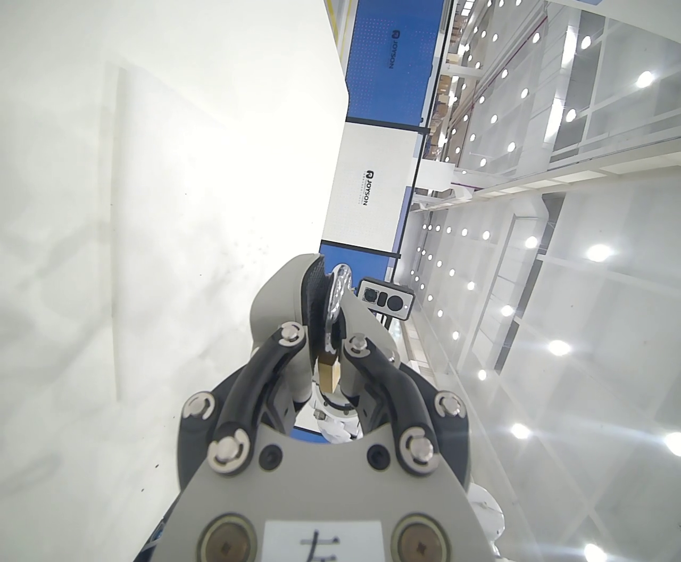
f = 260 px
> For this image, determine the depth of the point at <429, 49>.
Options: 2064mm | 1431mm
2064mm
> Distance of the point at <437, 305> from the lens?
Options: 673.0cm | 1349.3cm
673.0cm
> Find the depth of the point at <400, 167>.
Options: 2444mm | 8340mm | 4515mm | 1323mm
2444mm
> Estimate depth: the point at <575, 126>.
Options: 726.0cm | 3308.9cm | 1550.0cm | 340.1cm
340.1cm
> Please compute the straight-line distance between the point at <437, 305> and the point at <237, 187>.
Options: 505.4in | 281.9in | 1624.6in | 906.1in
281.9in
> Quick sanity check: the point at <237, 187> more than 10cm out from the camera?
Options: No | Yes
Yes
